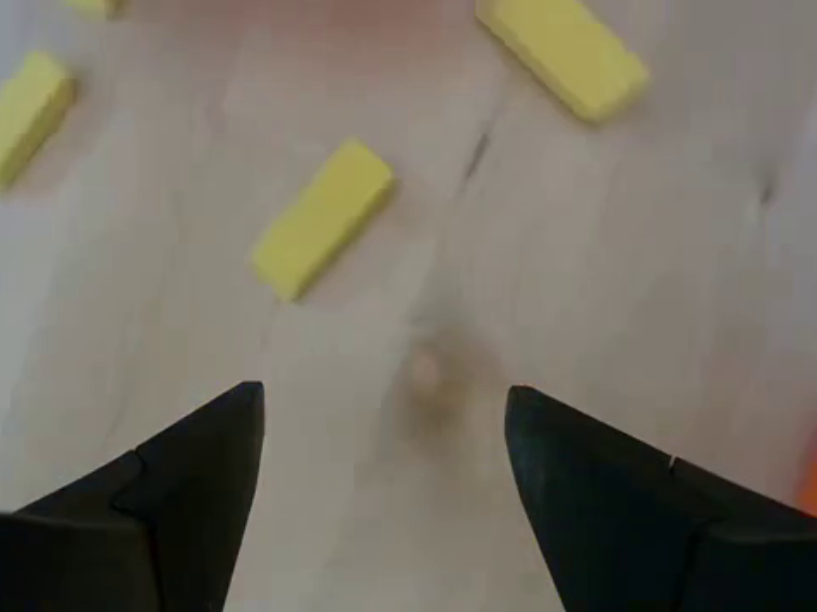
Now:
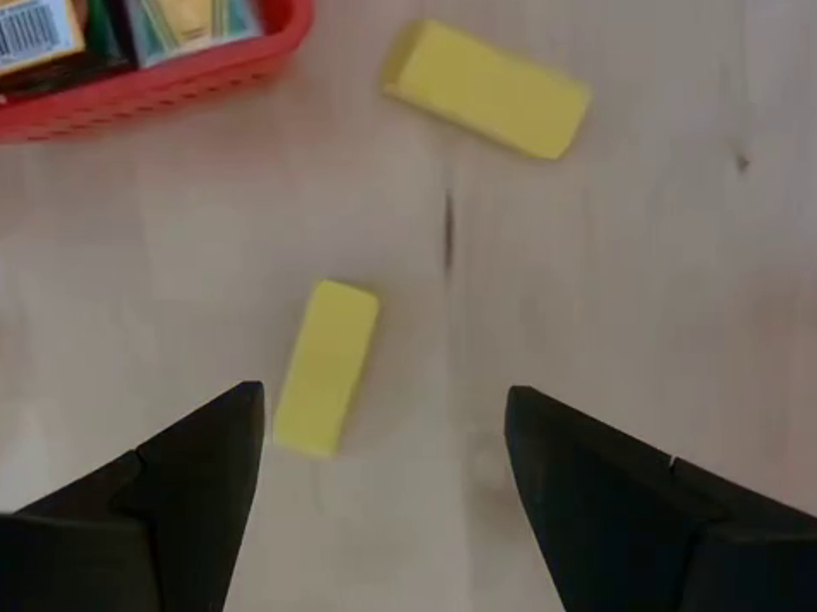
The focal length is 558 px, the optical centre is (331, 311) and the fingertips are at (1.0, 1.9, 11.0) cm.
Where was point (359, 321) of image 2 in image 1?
[368, 185]
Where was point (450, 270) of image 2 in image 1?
[468, 181]
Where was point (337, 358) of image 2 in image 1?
[332, 210]
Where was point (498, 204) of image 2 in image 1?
[531, 147]
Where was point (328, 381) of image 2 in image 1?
[319, 225]
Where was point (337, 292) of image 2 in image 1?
[359, 153]
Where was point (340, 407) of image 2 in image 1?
[318, 254]
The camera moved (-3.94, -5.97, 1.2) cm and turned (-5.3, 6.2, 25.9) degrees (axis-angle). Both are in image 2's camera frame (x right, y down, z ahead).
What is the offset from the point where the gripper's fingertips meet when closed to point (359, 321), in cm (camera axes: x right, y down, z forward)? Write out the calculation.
Same point in image 1: (368, 185)
Lens distortion: small
Without the rotation = (368, 185) rotated by (5.3, -6.2, -25.9) degrees = (237, 140)
Parallax in y = 140 − 321 = -181 px
Pixels from centre = 140 − 311 = -171 px
Depth = (focal length × move down − pixels from centre × move ahead) / parallax = (558 × (-5.97) − (-171) × 1.2) / (-181) = (-3331.26 − (-205.2)) / (-181) = -3126.06 / (-181) = 17.3 cm
Right of the camera = (x − centre x) × depth / focal length = (359 − 331) × 17.3 / 558 = 0.9 cm
Down from the camera = (y − centre y) × depth / focal length = (321 − 311) × 17.3 / 558 = 0.3 cm
From the fingertips = (right, down, depth) − fingertips = (0.9, 0.3, 17.3) − (1.0, 1.9, 11.0) = (-0.1, -1.6, 6.3) cm
Would closing now pinch that exact spot? no
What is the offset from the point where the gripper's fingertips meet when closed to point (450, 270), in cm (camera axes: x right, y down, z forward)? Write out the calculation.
Same point in image 1: (468, 181)
Lens distortion: small
Without the rotation = (468, 181) rotated by (5.3, -6.2, -25.9) degrees = (328, 95)
Parallax in y = 95 − 270 = -175 px
Pixels from centre = 95 − 311 = -216 px
Depth = (focal length × move down − pixels from centre × move ahead) / parallax = (558 × (-5.97) − (-216) × 1.2) / (-175) = (-3331.26 − (-259.2)) / (-175) = -3072.06 / (-175) = 17.6 cm
Right of the camera = (x − centre x) × depth / focal length = (450 − 331) × 17.6 / 558 = 3.8 cm
Down from the camera = (y − centre y) × depth / focal length = (270 − 311) × 17.6 / 558 = -1.3 cm
From the fingertips = (right, down, depth) − fingertips = (3.8, -1.3, 17.6) − (1.0, 1.9, 11.0) = (2.8, -3.2, 6.6) cm
Would closing now pinch that exact spot? no
